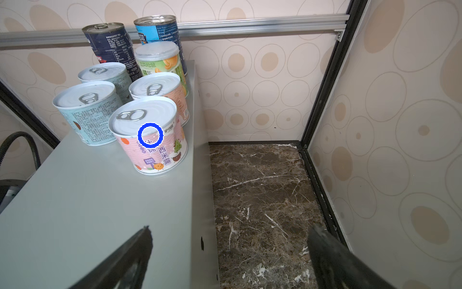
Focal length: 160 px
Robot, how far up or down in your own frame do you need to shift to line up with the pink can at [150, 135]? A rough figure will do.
That's 2 centimetres up, gripper frame.

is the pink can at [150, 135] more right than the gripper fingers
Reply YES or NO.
NO.

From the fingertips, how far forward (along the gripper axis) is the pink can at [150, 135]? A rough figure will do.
Still 9 centimetres.

